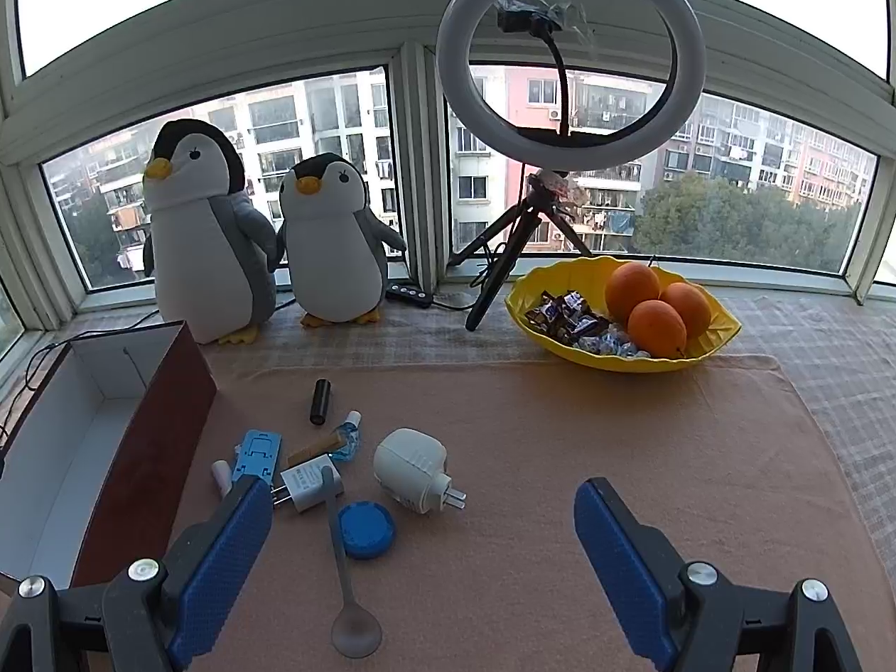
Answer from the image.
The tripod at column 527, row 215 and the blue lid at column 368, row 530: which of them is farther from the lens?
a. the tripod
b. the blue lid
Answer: a
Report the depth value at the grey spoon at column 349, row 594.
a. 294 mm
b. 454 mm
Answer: a
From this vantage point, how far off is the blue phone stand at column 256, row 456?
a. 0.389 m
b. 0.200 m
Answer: a
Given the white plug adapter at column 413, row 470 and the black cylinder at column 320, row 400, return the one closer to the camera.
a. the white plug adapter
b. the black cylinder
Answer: a
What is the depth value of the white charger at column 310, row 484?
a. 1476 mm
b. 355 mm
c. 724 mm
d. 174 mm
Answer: b
